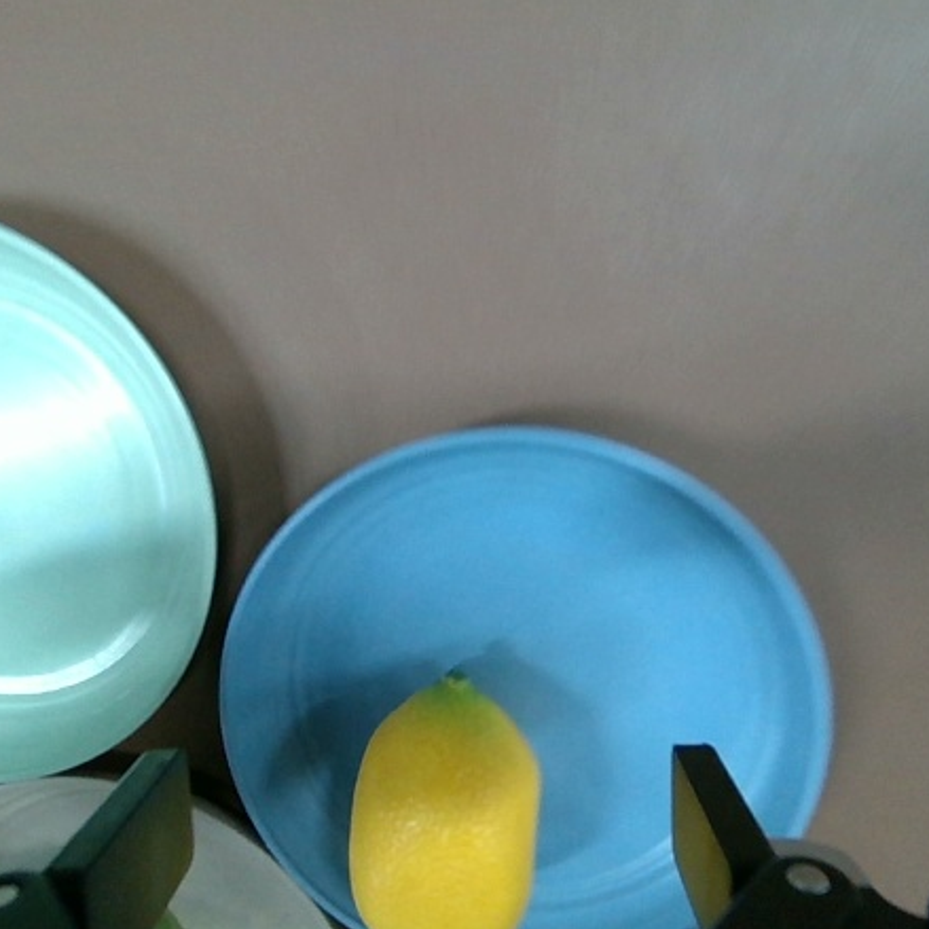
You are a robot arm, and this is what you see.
1. Is the gap between the fingertips and the lemon smaller than 100 mm?
yes
